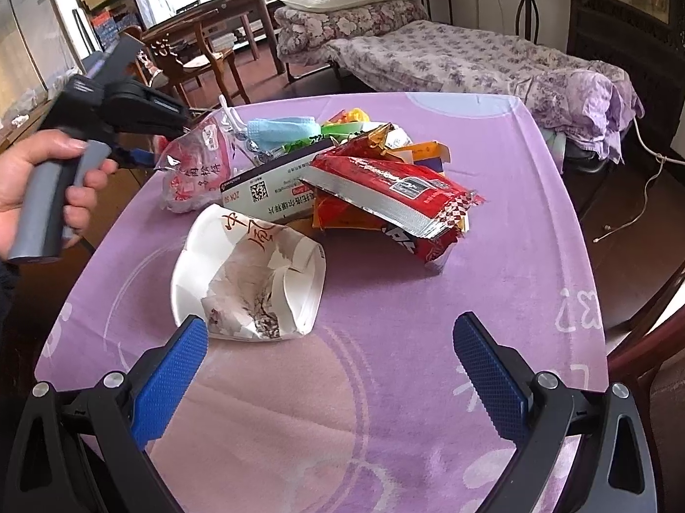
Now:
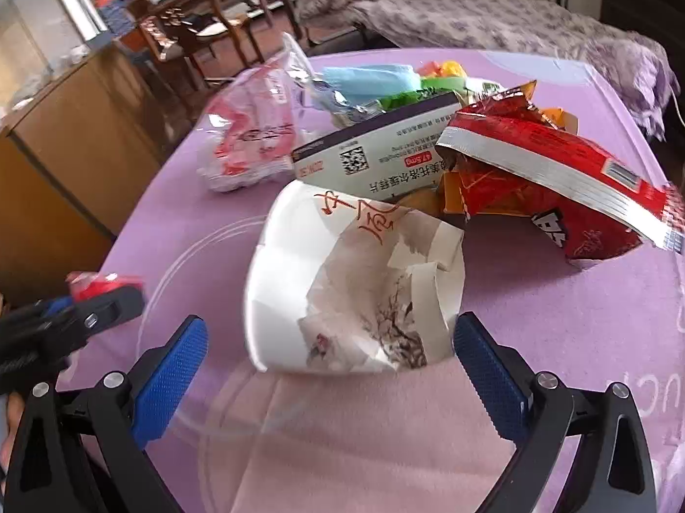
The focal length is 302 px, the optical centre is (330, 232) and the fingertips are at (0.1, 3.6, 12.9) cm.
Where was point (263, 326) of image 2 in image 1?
[181, 302]
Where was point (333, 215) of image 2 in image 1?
[232, 230]
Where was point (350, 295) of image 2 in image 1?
[238, 285]
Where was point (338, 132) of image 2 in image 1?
[251, 170]
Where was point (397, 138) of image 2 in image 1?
[288, 174]
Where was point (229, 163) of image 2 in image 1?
[180, 192]
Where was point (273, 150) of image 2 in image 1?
[208, 183]
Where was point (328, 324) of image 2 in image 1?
[219, 303]
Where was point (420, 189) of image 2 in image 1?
[303, 211]
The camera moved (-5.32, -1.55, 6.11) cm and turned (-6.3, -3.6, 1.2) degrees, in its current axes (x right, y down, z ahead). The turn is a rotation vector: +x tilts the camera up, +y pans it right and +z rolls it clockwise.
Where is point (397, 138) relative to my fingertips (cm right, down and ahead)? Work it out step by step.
In image 1: (288, 174)
Lens distortion: small
Corrected for the turn = (288, 174) rotated by (6.3, 3.6, -1.2) degrees = (305, 140)
Disparity in x = 305 - 397 = -92 px
Pixels from centre = 305 - 330 = -25 px
Depth = (focal length · move right - pixels from centre · move ahead) / disparity = (302 · (-5.32) - (-25) · 6.11) / (-92) = (-1606.64 - (-152.75)) / (-92) = -1453.89 / (-92) = 15.8 cm
Right of the camera ≈ 3.7 cm
Down from the camera ≈ -5.2 cm
From the fingertips = (right, down, depth) - fingertips = (3.7, -5.2, 15.8) - (0.1, 3.6, 12.9) = (3.6, -8.8, 2.9) cm
Is that point where the fingertips would close? no
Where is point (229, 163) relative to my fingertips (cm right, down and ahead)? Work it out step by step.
In image 1: (180, 192)
Lens distortion: too large to triangulate
Depth ≈ 17.8 cm
Right of the camera ≈ -6.3 cm
Down from the camera ≈ -4.3 cm
From the fingertips = (right, down, depth) - fingertips = (-6.3, -4.3, 17.8) - (0.1, 3.6, 12.9) = (-6.4, -7.9, 4.9) cm
Is that point where the fingertips would close? no
